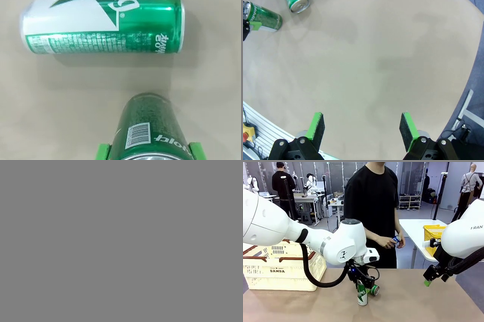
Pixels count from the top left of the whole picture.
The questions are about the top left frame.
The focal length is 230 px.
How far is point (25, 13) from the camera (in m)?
0.170
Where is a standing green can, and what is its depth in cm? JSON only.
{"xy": [154, 123], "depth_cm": 13.7}
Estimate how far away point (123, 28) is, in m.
0.169
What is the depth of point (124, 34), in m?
0.171
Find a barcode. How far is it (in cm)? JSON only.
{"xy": [138, 133], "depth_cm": 12.3}
